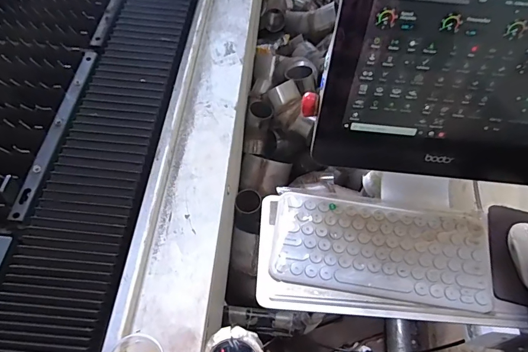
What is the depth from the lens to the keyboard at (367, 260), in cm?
52.2
